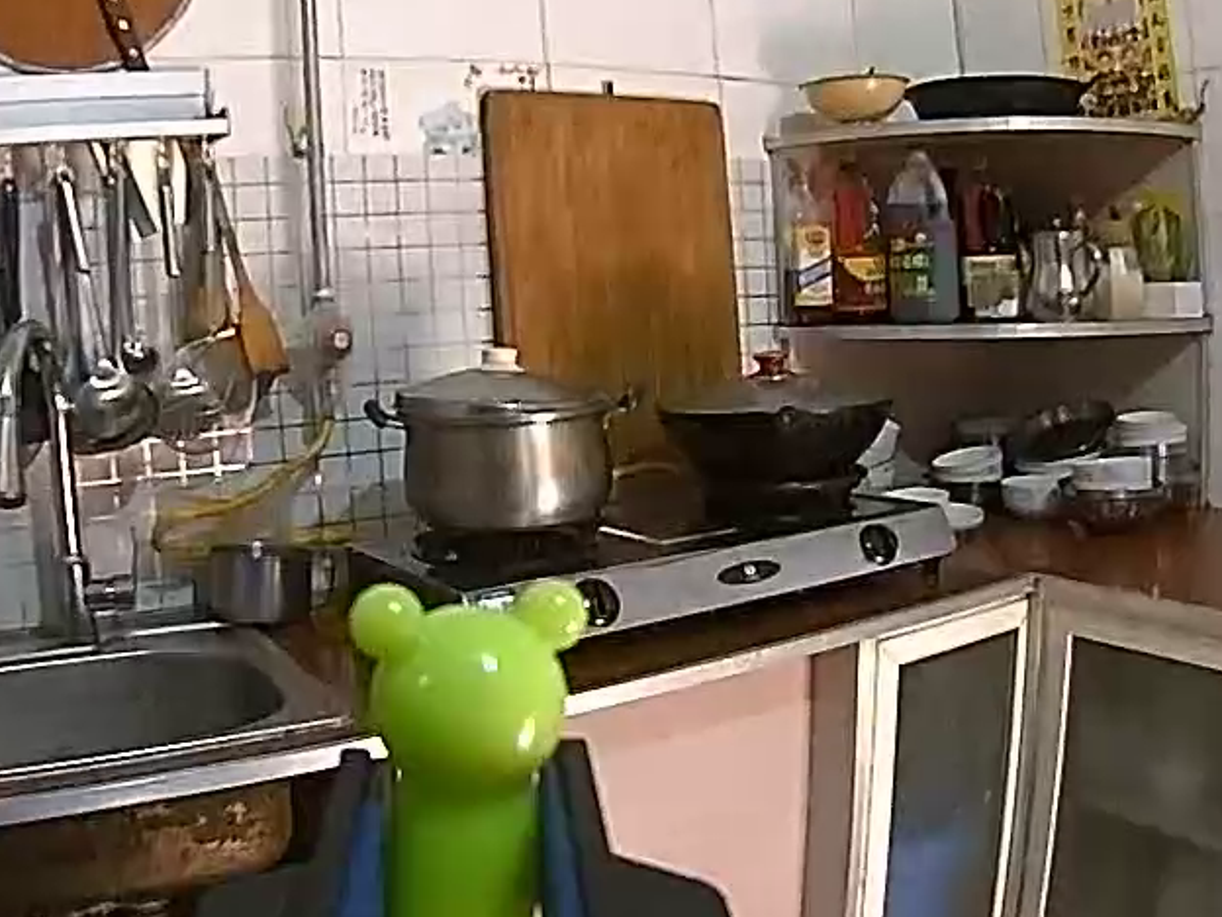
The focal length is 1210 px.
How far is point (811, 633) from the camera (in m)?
1.297
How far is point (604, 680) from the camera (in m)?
1.183
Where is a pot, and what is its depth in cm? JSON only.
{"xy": [510, 453], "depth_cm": 132.1}
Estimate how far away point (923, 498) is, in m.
1.640
